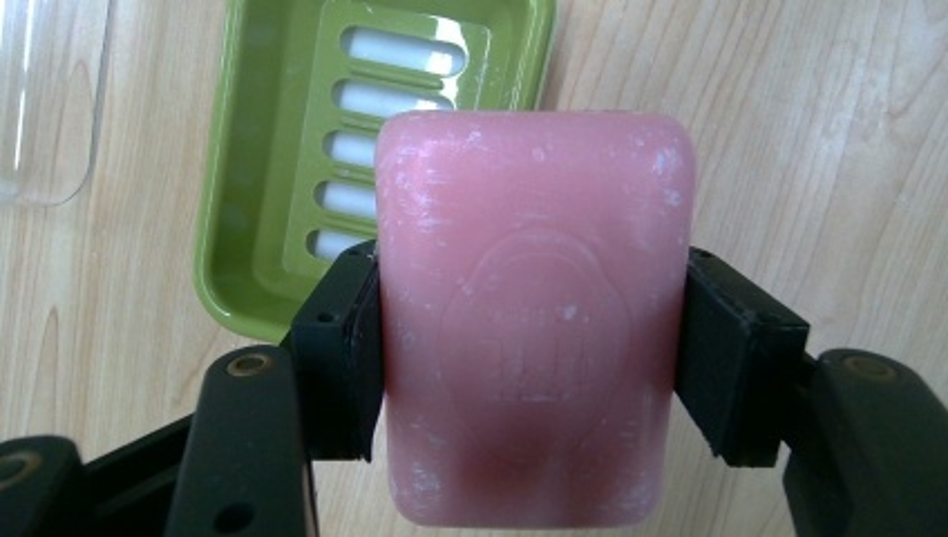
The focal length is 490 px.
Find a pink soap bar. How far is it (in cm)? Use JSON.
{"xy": [535, 200], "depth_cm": 6.5}
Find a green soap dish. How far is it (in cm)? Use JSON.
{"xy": [334, 63], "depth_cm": 16.1}
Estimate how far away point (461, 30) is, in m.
0.162
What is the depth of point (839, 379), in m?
0.063
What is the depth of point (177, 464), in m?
0.065
